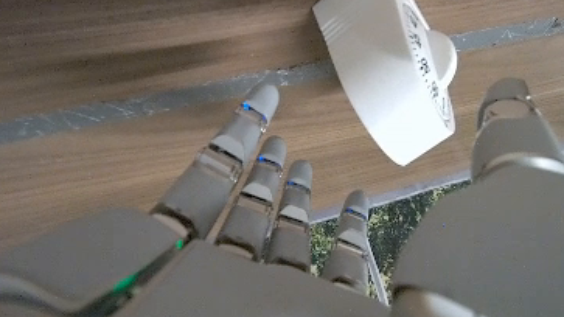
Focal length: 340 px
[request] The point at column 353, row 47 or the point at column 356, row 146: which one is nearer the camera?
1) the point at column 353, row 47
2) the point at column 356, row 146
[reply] 1) the point at column 353, row 47
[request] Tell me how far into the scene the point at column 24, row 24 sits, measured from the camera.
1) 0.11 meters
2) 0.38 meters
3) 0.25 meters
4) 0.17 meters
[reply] 4) 0.17 meters
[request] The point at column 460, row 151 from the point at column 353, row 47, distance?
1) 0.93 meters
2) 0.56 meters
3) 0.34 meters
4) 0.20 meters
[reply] 3) 0.34 meters
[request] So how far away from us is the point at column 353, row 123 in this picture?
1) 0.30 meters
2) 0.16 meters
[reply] 1) 0.30 meters
